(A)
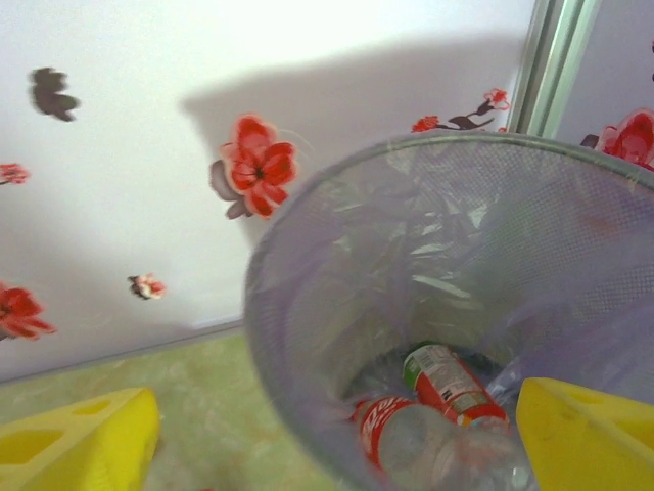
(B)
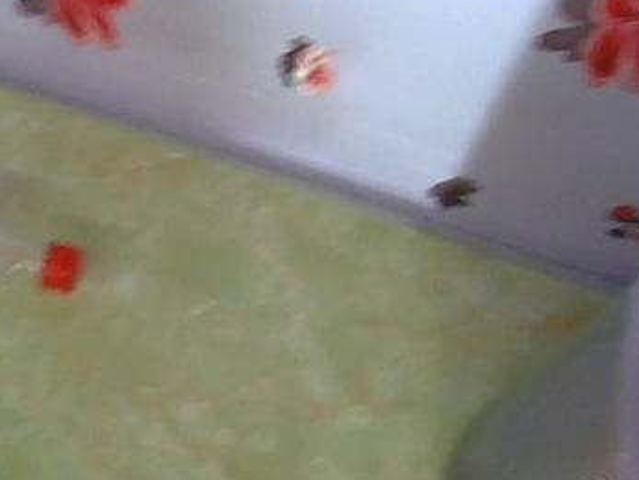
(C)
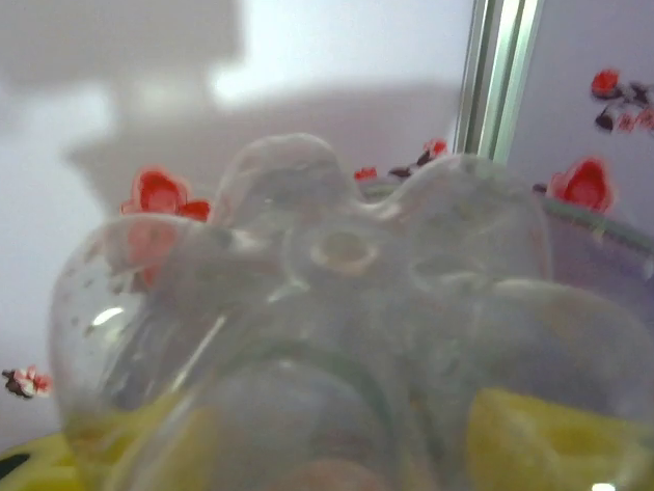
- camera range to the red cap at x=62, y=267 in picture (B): 422 mm.
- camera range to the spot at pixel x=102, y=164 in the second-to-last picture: 508 mm.
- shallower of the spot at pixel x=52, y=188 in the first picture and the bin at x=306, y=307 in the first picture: The bin at x=306, y=307 in the first picture.
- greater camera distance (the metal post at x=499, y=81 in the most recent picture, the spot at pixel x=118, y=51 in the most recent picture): The metal post at x=499, y=81 in the most recent picture.
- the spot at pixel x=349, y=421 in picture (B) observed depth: 458 mm.
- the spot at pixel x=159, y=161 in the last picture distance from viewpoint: 301 mm.
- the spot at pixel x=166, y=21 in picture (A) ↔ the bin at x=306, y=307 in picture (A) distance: 235 mm.
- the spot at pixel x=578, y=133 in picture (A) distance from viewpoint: 370 mm.
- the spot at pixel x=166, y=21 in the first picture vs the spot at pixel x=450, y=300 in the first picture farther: The spot at pixel x=450, y=300 in the first picture.
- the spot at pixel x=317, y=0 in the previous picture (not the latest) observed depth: 418 mm.
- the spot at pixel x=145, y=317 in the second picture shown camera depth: 462 mm.
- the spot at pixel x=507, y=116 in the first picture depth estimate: 411 mm.
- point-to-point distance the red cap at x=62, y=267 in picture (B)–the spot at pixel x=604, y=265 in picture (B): 387 mm.
